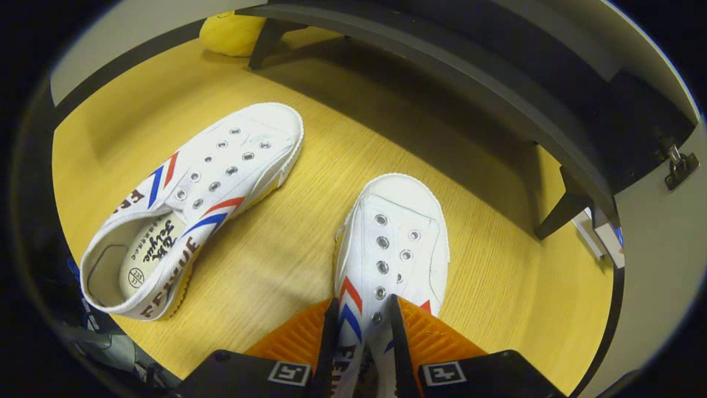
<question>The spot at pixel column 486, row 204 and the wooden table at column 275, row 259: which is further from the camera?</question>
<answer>the spot at pixel column 486, row 204</answer>
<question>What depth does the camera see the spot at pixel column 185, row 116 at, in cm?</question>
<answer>18.6 cm</answer>
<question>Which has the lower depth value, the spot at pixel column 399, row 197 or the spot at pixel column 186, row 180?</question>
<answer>the spot at pixel column 186, row 180</answer>
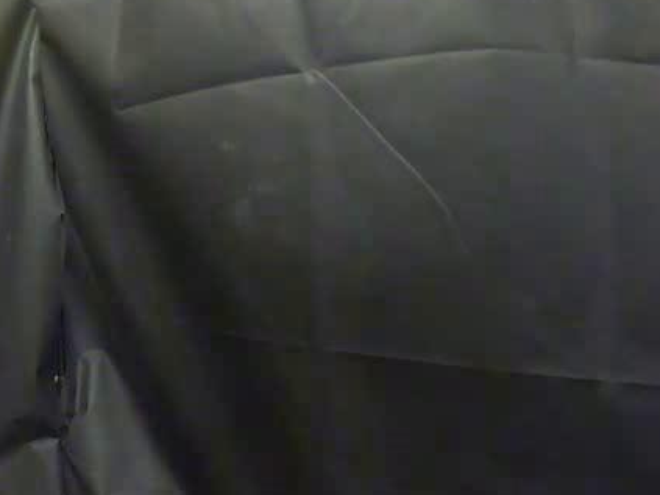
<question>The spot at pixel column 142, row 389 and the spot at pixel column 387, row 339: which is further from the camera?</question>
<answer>the spot at pixel column 142, row 389</answer>
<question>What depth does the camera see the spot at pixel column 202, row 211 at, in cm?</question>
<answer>64.5 cm</answer>
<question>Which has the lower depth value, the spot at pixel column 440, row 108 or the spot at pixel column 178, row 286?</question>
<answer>the spot at pixel column 440, row 108</answer>
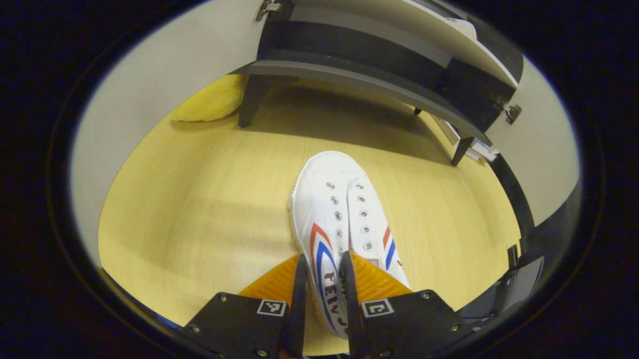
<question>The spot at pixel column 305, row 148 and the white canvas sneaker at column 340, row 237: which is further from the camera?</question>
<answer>the spot at pixel column 305, row 148</answer>
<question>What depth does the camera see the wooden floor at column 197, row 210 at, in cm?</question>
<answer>15.9 cm</answer>
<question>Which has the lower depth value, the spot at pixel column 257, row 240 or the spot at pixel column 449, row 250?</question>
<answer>the spot at pixel column 257, row 240</answer>
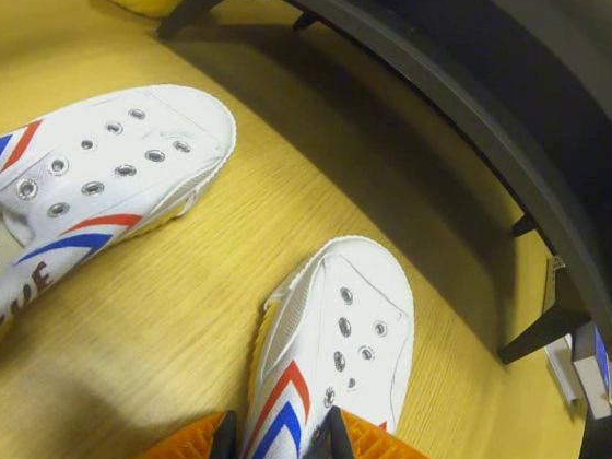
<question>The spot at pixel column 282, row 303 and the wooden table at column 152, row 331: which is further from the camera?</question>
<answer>the spot at pixel column 282, row 303</answer>
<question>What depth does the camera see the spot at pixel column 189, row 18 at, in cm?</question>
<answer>29.2 cm</answer>
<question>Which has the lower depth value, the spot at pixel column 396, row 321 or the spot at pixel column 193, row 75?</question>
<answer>the spot at pixel column 396, row 321</answer>
